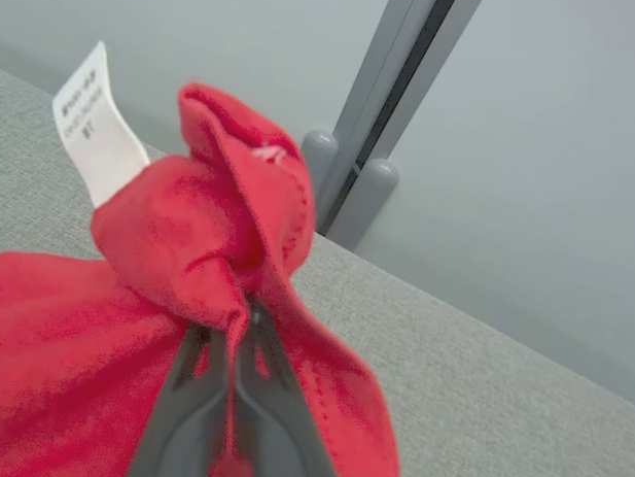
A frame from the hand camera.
1. How far is point (x=26, y=24) to point (x=119, y=138)? Use inches.
24.3 inches
2. How far is point (x=583, y=292) to point (x=416, y=16)? Use inches.
12.6 inches
3. How far is point (x=311, y=31) to point (x=353, y=244)? Use inches.
9.7 inches
4. What margin of depth does point (x=353, y=244) have over point (x=119, y=138)? Use inches.
19.8 inches
5. Tell me which of point (x=311, y=31) and point (x=26, y=24) sits nearer to the lens.
point (x=311, y=31)
6. Report the depth value at point (x=583, y=292). Use inches.
21.8 inches
